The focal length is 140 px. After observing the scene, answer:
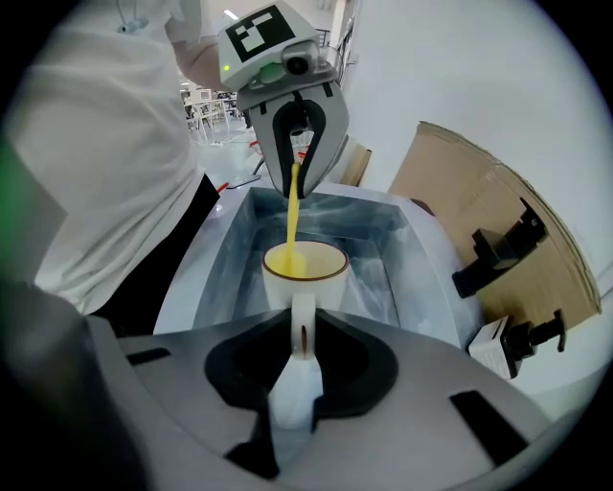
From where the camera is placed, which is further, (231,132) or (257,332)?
(231,132)

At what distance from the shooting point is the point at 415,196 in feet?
1.26

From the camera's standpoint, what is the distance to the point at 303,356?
9.4cm

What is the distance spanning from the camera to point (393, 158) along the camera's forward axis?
0.52 meters

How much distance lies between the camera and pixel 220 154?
1848mm

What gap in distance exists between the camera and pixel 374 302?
28.9 cm

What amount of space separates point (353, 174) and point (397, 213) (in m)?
0.69

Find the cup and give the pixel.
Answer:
(304, 271)

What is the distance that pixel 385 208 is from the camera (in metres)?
0.31

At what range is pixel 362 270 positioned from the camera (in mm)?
336

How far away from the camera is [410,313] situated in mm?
234

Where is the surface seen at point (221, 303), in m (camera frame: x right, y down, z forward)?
(-0.125, 0.092, 0.187)

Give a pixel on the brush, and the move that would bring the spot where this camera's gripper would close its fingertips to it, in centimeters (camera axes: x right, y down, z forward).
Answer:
(292,213), offset (-0.6, -8.0, 2.9)

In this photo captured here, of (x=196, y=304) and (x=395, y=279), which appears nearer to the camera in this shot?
(x=196, y=304)

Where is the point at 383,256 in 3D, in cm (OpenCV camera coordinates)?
(20.8, 4.1, 35.9)

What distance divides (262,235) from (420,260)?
0.35 meters

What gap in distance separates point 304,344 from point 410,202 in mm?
399

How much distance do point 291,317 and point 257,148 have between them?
92.6cm
